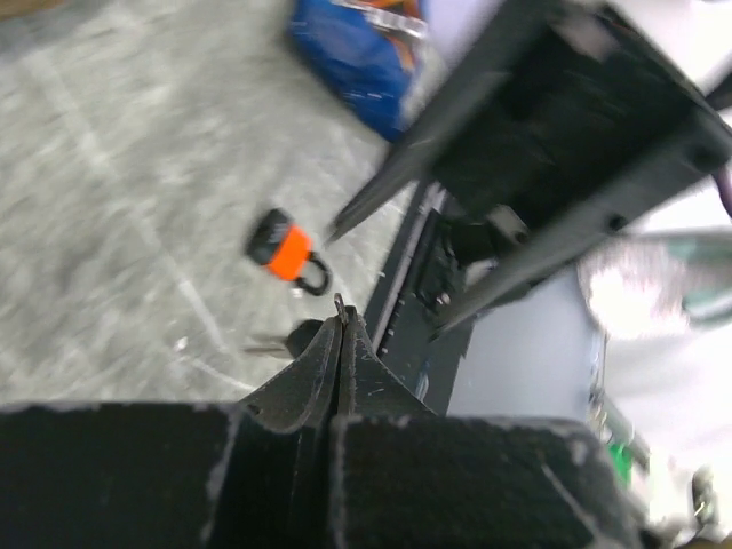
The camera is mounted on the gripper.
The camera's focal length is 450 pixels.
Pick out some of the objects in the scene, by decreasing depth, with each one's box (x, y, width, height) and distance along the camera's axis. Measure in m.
1. blue snack bag: [289, 0, 138, 141]; 0.432 m
2. orange and black padlock: [245, 208, 87, 88]; 0.344 m

